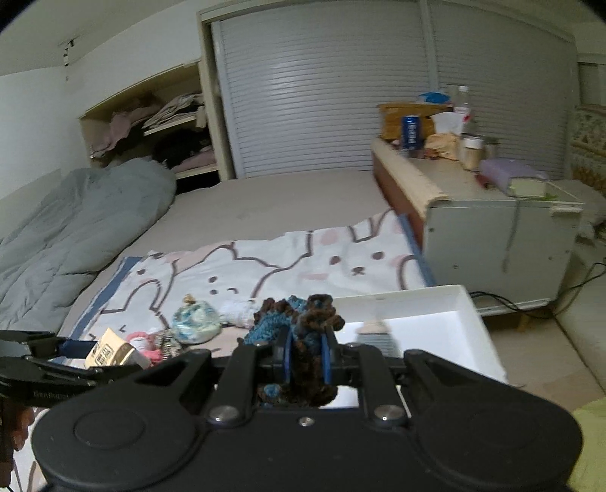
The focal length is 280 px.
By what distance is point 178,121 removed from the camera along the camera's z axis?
1.071m

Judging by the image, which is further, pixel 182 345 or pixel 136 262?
pixel 136 262

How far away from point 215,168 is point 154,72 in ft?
1.901

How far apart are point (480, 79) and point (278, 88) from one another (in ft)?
2.969

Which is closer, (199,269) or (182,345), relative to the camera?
(182,345)

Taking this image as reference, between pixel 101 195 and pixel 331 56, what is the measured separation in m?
1.120

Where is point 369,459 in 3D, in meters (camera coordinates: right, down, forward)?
(0.011, 0.036, 0.042)

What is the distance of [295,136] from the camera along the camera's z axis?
1.139 meters

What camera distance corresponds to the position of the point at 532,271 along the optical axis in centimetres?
46.6

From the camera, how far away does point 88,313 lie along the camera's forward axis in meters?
0.548

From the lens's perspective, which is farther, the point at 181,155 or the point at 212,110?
the point at 181,155

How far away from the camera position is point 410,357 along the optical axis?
3.27 inches

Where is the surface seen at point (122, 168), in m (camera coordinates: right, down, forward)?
(-0.871, -0.434, 1.048)

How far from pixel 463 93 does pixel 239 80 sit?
0.895m

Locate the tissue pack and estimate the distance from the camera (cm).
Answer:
[110, 350], 19.6 cm

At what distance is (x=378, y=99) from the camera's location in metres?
1.014

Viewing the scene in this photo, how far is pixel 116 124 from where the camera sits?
1.092 metres

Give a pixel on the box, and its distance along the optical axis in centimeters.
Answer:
[436, 303], 38.7 centimeters

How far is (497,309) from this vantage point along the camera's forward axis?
0.521 m
